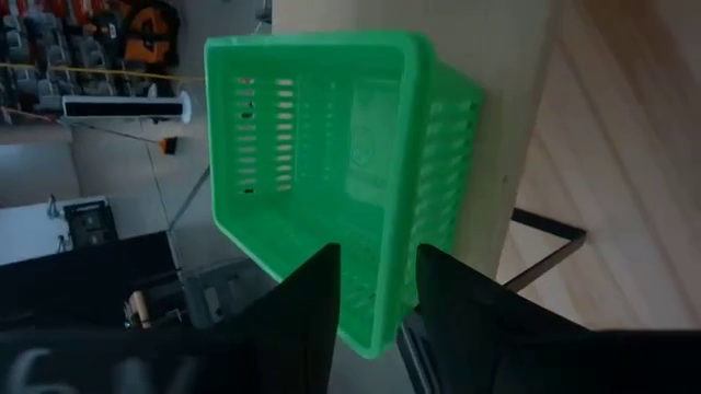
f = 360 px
1. Which is the more distant of the spot at <157, 101> and the spot at <575, 118>?
The spot at <157, 101>
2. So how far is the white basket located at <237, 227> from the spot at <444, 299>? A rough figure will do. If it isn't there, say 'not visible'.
not visible
3. Distance between the spot at <73, 278> and the spot at <37, 241> please
A rough figure will do.
About 1703 millimeters
4. Check whether the camera can see a green basket. Yes or no?
Yes
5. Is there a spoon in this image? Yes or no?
No
